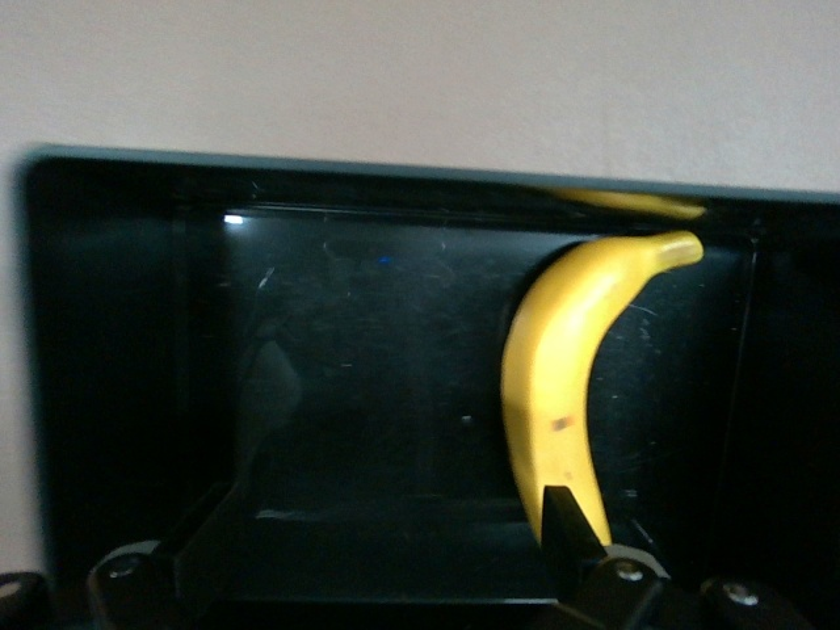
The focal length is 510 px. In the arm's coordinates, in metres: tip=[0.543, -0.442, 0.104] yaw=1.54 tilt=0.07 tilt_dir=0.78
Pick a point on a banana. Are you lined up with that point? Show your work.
Banana: pixel (558, 381)
Going straight down, the gripper lands at: (394, 411)
Gap right in the picture ~ 0.074 m
Gap up in the picture ~ 0.025 m
Picture right, in the arm's axes = (cos(yaw), sin(yaw)) = (cos(1.54), sin(1.54)) = (0.031, 1.000)
Picture up, in the arm's axes = (-sin(yaw), cos(yaw)) = (-1.000, 0.031)
Move = gap right * picture right + gap up * picture up = 0.074 * (0.031, 1.000) + 0.025 * (-1.000, 0.031) = (-0.023, 0.075) m
New position = tip + move = (0.543, -0.442) + (-0.023, 0.075) = (0.520, -0.367) m
Length of the move = sqrt((-0.023)**2 + 0.075**2) = 0.078 m
Lined up (within 0.02 m)? 0.078 >= 0.02, so no
